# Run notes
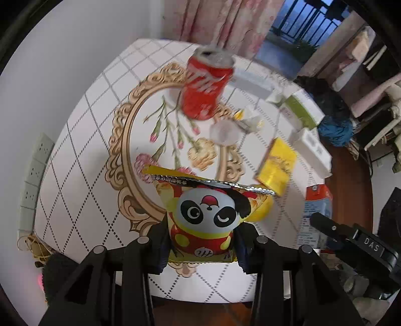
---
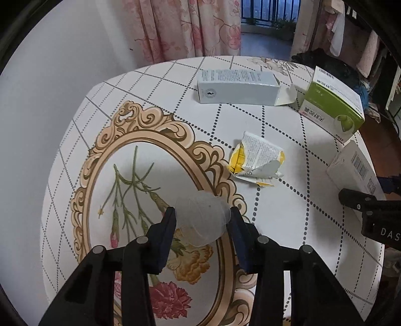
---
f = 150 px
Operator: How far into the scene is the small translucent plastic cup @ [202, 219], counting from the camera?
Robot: 122 millimeters
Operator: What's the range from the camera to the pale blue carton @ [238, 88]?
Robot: 166 millimeters
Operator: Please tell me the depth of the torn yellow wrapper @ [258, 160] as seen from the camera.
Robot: 141 millimeters
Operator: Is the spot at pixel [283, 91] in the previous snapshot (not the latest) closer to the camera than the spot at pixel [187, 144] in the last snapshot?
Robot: nope
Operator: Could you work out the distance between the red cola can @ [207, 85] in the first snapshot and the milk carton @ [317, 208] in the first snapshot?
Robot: 226 millimeters
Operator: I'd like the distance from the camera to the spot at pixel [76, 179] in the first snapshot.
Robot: 188 millimeters
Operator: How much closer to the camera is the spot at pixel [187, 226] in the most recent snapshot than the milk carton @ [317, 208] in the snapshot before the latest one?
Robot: 45 millimeters
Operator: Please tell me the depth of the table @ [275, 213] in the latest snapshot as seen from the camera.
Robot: 128 millimeters
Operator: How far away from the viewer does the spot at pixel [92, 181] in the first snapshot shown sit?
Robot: 194 millimeters
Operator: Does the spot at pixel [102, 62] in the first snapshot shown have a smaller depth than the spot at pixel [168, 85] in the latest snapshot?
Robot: nope
